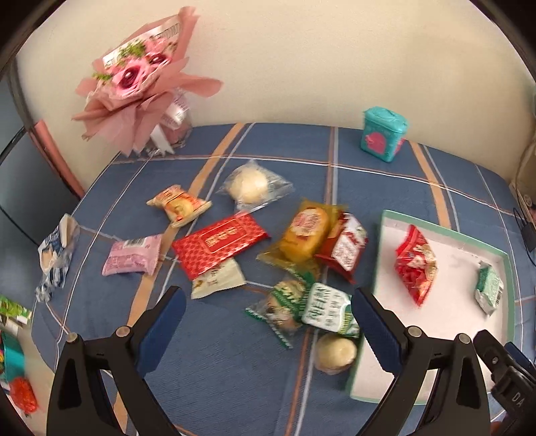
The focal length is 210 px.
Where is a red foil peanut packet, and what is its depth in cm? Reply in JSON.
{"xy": [415, 265], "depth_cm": 18.6}
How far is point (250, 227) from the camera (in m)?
0.269
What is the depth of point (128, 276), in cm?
26.0
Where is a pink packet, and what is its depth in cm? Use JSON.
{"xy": [133, 255], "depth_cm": 24.2}
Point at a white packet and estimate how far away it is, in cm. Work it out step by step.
Position in the image: (254, 186)
Edge pixels: (237, 209), (271, 171)
Span in pixels = sqrt((271 - 237)^2 + (209 - 171)^2) = 51 px
Actual span ≈ 7.2 cm
Distance = focal length * actual span / span in pixels = 210 * 7.2 / 51 = 29.6 cm
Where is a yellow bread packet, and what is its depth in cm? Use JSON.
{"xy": [181, 208], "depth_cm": 27.7}
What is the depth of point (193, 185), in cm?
34.9
